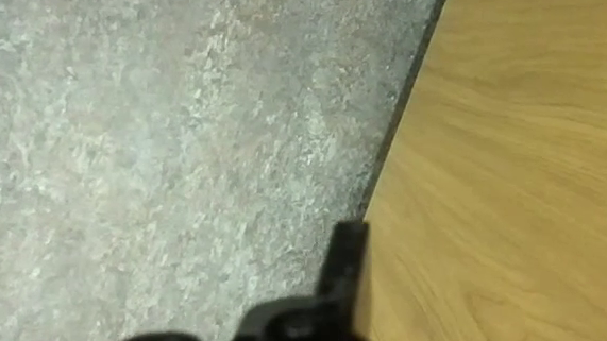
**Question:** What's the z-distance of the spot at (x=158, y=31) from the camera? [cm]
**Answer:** ~89.5 cm

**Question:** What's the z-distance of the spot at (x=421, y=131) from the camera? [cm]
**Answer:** ~77.8 cm

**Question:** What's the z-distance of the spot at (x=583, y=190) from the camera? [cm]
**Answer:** ~43.6 cm

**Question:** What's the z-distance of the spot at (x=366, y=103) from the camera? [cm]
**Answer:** ~94.3 cm

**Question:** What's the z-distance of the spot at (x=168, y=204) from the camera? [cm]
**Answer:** ~93.7 cm

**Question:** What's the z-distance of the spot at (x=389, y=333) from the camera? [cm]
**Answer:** ~68.3 cm

